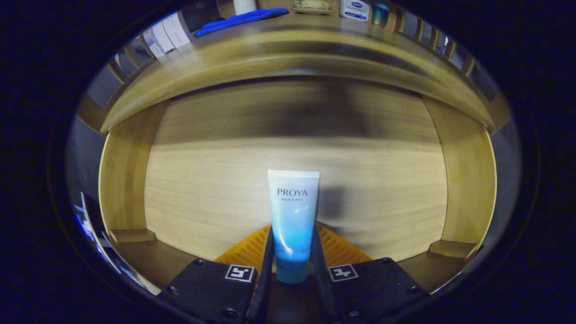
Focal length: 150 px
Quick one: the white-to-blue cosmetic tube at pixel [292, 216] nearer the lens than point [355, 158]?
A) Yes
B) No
A) Yes

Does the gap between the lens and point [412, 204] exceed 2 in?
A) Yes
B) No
A) Yes

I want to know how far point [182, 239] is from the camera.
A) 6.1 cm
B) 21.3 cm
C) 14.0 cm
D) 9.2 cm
C) 14.0 cm

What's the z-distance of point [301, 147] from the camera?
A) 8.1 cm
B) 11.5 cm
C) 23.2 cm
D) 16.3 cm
D) 16.3 cm

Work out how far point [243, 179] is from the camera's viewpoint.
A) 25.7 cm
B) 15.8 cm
B) 15.8 cm

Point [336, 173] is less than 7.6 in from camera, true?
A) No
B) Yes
B) Yes

